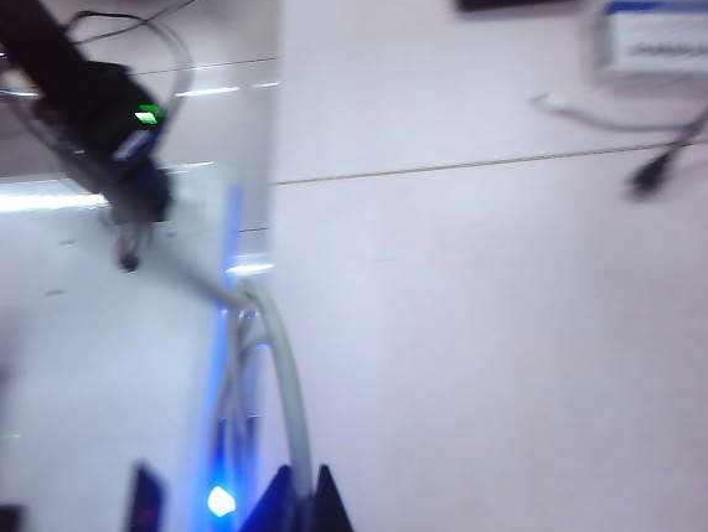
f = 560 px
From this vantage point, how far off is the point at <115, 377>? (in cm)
approx. 45.4 centimetres
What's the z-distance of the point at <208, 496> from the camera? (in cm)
approx. 40.3 centimetres
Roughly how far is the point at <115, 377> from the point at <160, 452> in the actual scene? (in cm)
approx. 7.5 centimetres
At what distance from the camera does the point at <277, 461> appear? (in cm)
approx. 40.6 centimetres
